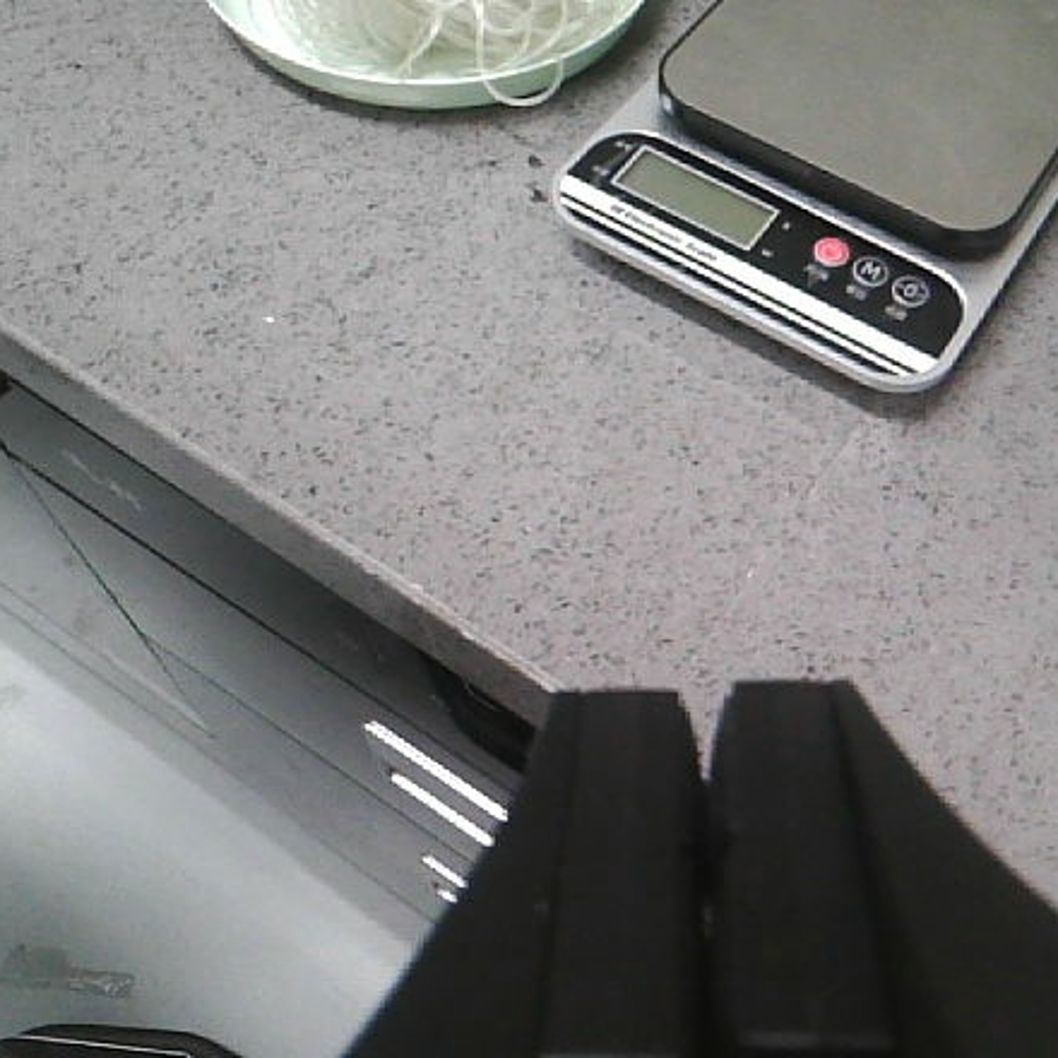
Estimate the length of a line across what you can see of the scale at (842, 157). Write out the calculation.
Physical span ≈ 14.1 cm
Opposite edges: (694, 28), (1032, 240)
Span in pixels = sqrt((1032 - 694)^2 + (240 - 28)^2) = 399 px
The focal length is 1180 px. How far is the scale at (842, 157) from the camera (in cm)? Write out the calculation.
Depth = focal length * physical span / span in pixels = 1180 * 14.1 / 399 = 41.7 cm
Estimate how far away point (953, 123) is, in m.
0.41
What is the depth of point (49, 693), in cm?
116.4
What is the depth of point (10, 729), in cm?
114.3
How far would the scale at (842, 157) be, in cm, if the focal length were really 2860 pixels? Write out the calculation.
Depth = focal length * physical span / span in pixels = 2860 * 14.1 / 399 = 101.1 cm
